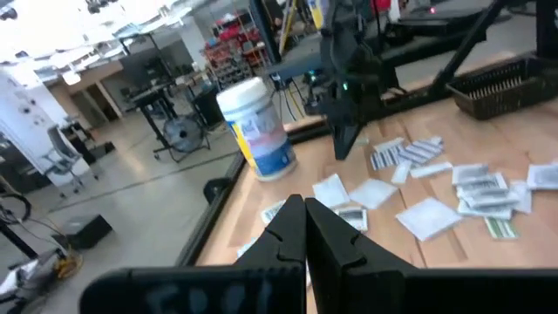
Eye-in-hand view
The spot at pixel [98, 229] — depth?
Approx. 274.0 centimeters.
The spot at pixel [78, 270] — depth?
Approx. 240.2 centimeters.
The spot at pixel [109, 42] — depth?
Approx. 471.0 centimeters.
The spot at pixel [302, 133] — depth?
Approx. 74.8 centimeters.
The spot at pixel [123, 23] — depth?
Approx. 464.7 centimeters.
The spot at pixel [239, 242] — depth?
Approx. 49.5 centimeters.
